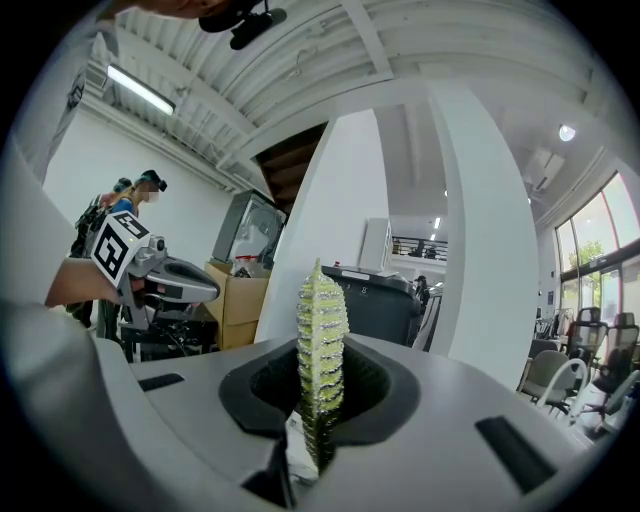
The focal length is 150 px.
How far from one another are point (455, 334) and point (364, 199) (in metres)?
1.947

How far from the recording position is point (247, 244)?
1.597m

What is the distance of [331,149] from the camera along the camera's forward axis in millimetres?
1138

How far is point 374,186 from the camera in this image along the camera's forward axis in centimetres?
228.1

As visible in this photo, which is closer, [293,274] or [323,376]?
[323,376]

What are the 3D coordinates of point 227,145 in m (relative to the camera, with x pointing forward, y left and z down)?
(1.979, 1.640, -1.904)

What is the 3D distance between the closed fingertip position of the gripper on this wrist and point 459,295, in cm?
38.9

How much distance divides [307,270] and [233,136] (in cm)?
249.1

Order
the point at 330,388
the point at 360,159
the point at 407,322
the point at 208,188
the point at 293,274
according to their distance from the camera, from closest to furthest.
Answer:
the point at 330,388 < the point at 407,322 < the point at 293,274 < the point at 360,159 < the point at 208,188

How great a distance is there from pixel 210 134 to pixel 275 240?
2.196 meters

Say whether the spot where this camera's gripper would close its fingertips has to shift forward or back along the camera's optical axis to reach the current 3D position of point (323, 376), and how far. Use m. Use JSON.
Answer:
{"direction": "back", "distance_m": 0.038}

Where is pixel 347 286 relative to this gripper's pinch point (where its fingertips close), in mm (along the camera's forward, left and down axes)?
(639, -125, 93)

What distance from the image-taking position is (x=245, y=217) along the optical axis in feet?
5.049

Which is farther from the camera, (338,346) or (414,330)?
(414,330)

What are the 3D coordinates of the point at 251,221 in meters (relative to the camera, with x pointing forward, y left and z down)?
(1.606, 0.823, -0.407)

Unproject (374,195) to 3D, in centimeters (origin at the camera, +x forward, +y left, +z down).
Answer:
(232.0, -82.7, -101.3)

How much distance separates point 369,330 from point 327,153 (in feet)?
4.208

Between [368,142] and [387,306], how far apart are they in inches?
92.47

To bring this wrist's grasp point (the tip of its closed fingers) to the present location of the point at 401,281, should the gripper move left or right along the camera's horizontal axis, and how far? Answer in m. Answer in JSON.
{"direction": "right", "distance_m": 0.343}

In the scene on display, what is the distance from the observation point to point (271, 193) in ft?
7.974

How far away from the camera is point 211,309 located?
80.4cm

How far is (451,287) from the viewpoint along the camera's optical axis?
1.248 feet

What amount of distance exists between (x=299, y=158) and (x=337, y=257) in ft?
4.844

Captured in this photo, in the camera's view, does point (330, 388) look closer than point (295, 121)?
Yes

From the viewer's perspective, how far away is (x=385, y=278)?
629 millimetres

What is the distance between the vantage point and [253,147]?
1.716m

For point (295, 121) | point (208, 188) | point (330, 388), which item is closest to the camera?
point (330, 388)
